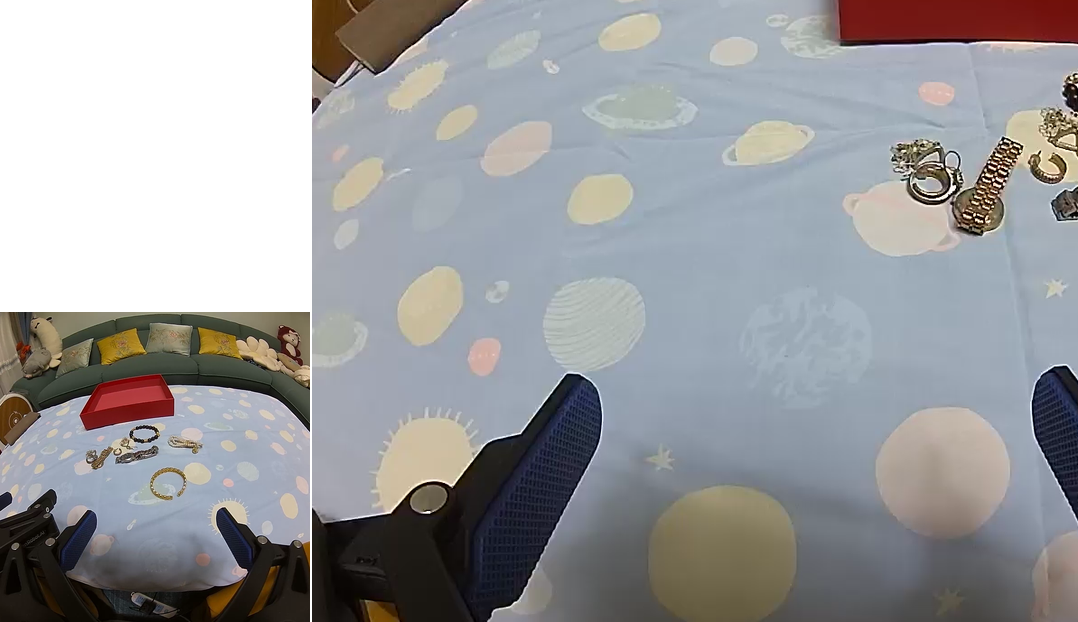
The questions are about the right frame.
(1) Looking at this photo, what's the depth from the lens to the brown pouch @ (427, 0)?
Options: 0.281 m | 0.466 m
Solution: 0.466 m
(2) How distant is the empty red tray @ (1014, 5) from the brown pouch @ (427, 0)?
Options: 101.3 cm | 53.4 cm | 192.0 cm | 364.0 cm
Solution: 53.4 cm
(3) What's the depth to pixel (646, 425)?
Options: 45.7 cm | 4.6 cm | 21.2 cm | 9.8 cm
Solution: 21.2 cm
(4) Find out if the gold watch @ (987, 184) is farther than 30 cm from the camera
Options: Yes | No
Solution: No
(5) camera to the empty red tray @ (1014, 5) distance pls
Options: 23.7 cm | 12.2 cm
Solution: 23.7 cm
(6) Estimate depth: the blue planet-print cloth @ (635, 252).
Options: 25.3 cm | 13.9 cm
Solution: 25.3 cm
